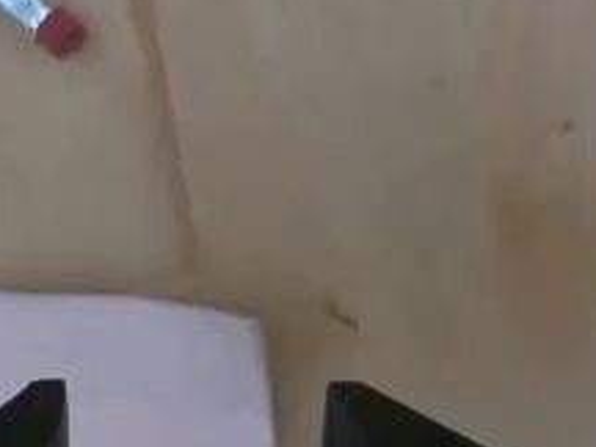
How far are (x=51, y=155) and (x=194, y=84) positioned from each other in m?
0.029

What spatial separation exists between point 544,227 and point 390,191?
23 millimetres

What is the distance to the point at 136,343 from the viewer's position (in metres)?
0.155

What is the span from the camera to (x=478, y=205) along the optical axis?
0.142 m

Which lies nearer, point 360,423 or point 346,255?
point 360,423

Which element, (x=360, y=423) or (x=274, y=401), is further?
(x=274, y=401)

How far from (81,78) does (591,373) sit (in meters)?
0.093

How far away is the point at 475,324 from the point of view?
145 mm

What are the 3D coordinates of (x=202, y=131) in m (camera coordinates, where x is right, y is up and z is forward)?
(-0.016, 0.015, 0.148)

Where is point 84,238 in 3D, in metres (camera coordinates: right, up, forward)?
(-0.038, -0.003, 0.153)

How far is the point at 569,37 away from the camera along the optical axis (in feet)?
0.451

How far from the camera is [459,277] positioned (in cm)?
14.4

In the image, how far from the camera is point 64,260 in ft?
0.507

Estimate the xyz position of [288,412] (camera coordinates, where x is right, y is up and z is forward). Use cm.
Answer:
(-0.2, -3.2, 15.2)

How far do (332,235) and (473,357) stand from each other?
0.093ft

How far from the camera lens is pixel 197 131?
0.485ft

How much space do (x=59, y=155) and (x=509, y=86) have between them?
7.3 cm

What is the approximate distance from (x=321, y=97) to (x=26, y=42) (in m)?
0.052

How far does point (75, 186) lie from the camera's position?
0.500 ft

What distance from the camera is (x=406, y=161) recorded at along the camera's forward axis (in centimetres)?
14.3
